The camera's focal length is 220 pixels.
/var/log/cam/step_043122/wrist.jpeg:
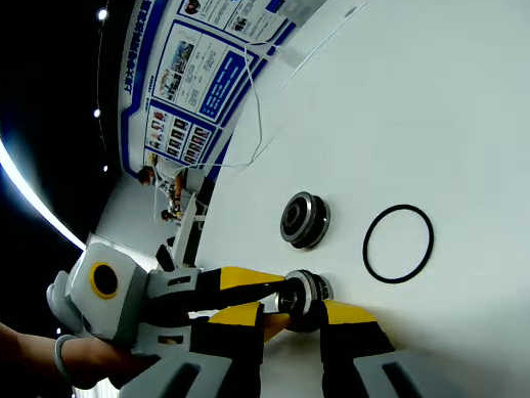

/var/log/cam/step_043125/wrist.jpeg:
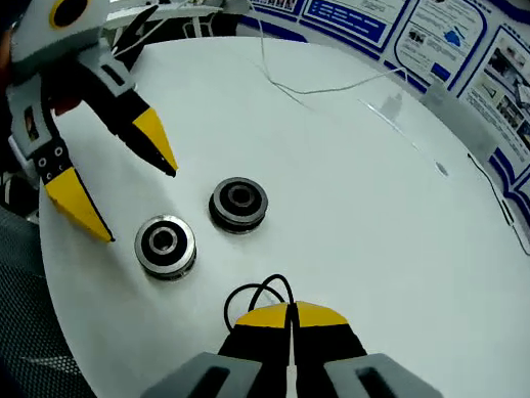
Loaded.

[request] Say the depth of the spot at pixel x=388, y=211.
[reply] Around 8.7 inches.
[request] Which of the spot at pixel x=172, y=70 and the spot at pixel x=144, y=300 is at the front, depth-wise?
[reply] The spot at pixel x=144, y=300 is closer to the camera.
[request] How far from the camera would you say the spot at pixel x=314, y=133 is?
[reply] Roughly 10.9 inches.
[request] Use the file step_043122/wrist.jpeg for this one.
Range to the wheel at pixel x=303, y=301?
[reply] Around 4.7 inches.
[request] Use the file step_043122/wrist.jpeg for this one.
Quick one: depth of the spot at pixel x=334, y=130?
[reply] 7.8 inches from the camera.
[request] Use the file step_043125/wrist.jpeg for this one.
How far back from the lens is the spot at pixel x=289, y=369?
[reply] The depth is 4.3 inches.
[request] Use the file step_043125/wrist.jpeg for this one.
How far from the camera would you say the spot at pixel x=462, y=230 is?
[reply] It's 9.8 inches away.
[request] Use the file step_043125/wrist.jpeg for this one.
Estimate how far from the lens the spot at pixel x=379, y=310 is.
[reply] Approximately 5.8 inches.
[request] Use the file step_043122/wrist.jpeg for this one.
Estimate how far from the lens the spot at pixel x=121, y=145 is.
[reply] About 130.8 inches.
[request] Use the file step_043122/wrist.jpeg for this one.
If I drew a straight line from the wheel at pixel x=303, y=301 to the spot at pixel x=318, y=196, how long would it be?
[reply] Just about 3.7 inches.
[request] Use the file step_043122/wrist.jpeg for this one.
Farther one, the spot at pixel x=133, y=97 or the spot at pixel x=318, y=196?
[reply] The spot at pixel x=133, y=97 is further.
